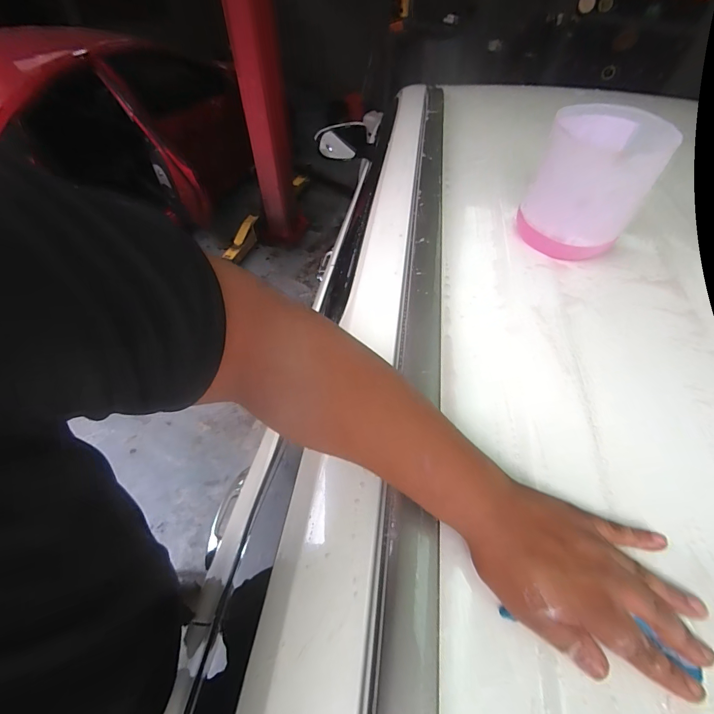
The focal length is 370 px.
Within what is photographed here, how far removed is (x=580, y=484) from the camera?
0.354 meters

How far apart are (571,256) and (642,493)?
0.342 meters

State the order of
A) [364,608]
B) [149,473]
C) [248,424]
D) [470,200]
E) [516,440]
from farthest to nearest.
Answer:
[248,424] > [149,473] > [470,200] > [516,440] > [364,608]

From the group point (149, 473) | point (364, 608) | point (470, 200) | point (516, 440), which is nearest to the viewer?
point (364, 608)

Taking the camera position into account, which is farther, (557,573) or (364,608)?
(364,608)

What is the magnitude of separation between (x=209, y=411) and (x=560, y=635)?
7.100 feet

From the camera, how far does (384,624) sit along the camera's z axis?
0.289 metres

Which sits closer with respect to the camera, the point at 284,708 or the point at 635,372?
the point at 284,708

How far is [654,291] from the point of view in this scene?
52.0 centimetres

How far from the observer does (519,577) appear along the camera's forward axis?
10.33 inches

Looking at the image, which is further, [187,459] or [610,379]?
[187,459]

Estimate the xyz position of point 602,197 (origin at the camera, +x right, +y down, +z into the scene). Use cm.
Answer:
(30.8, -20.0, 46.6)

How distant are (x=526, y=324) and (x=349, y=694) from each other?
42.1 cm

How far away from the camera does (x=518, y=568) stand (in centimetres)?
26.4

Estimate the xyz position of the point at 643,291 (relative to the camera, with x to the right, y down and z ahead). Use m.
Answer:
(0.401, -0.092, 0.520)

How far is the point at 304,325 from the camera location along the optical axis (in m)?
0.264

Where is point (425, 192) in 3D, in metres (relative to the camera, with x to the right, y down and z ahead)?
(0.121, -0.288, 0.649)

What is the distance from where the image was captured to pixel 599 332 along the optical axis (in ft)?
1.553

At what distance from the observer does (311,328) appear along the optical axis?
0.267m

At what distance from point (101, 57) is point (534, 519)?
281.4 cm

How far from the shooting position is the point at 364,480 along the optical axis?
0.370m

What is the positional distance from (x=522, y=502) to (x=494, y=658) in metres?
0.117

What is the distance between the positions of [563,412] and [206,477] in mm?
1897
